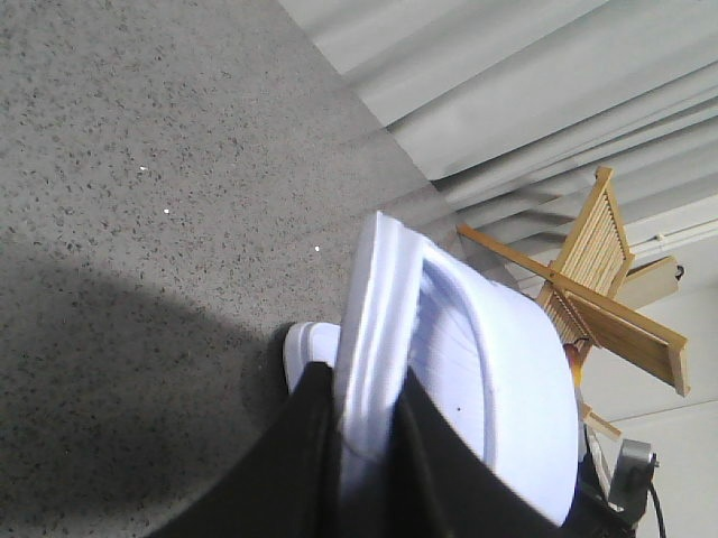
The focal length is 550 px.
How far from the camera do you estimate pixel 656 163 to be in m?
1.023

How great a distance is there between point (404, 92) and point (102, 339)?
1.889 ft

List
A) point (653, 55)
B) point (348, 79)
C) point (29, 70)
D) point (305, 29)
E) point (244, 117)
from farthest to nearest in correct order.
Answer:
point (653, 55) > point (348, 79) > point (305, 29) > point (244, 117) > point (29, 70)

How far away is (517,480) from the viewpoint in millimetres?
145

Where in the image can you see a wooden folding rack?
(594, 280)

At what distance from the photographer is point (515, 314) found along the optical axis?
0.170m

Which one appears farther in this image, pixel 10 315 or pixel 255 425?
pixel 255 425

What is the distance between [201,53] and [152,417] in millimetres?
275

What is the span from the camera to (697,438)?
1.546 meters

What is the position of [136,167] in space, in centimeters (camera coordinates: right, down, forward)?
(-12.8, -4.5, 31.8)

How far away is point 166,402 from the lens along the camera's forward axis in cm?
28.2

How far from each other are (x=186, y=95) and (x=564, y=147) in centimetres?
70.4

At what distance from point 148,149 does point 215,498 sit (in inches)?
11.77

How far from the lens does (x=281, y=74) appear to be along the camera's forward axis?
0.538 meters

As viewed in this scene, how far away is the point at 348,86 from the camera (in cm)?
71.3

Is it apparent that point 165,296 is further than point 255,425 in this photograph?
No

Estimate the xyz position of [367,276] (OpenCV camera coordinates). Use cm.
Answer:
(0.2, 0.6, 11.3)

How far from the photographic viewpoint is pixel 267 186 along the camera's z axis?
44.5cm
